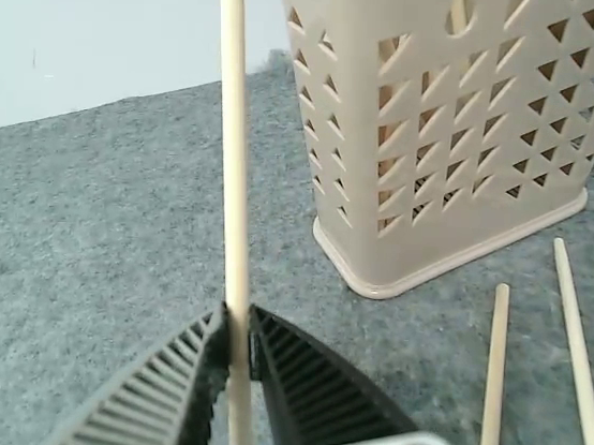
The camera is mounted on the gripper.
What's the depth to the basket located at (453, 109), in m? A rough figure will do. Approximately 0.19 m
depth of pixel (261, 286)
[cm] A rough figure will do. Approximately 25 cm
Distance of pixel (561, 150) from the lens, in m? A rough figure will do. Approximately 0.23 m
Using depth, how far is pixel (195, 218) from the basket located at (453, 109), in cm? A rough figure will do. Approximately 17 cm
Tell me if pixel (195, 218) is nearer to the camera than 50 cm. Yes
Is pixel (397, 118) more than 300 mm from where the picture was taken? No
